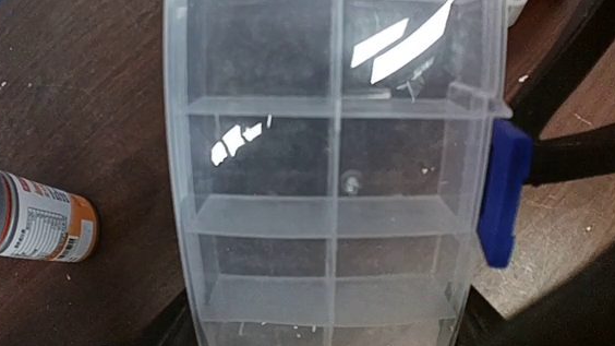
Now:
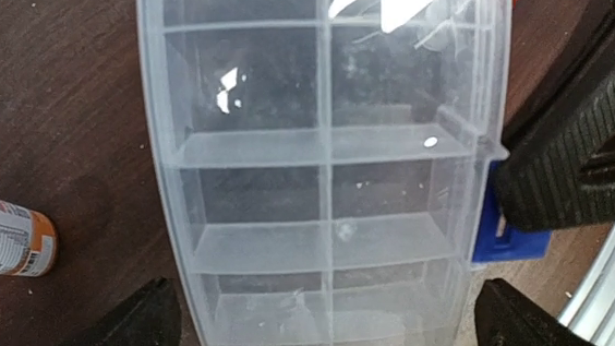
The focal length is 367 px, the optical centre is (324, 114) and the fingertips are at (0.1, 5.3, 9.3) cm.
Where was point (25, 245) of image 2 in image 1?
[63, 229]
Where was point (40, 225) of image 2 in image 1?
[81, 209]
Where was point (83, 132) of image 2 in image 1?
[127, 113]
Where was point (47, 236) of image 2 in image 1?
[87, 221]
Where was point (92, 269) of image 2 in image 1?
[133, 255]
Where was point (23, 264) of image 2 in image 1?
[60, 250]
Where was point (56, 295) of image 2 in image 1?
[95, 281]
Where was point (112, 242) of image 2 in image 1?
[156, 228]
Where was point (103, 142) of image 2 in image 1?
[148, 123]
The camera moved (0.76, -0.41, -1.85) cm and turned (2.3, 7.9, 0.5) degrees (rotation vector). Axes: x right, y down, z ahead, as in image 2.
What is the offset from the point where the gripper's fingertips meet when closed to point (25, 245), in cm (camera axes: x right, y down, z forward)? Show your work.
In image 1: (63, 229)
Lens distortion: too large to triangulate
Depth ≈ 18.3 cm
Right of the camera ≈ -20.5 cm
Down from the camera ≈ 8.9 cm
From the fingertips = (right, down, depth) - fingertips = (-20.5, 8.9, 18.3) - (0.1, 5.3, 9.3) = (-20.6, 3.6, 9.0) cm
Between the fingers? no
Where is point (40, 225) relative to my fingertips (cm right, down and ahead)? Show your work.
In image 1: (81, 209)
Lens distortion: too large to triangulate
Depth ≈ 20.8 cm
Right of the camera ≈ -21.1 cm
Down from the camera ≈ 8.2 cm
From the fingertips = (right, down, depth) - fingertips = (-21.1, 8.2, 20.8) - (0.1, 5.3, 9.3) = (-21.2, 2.9, 11.5) cm
Between the fingers? no
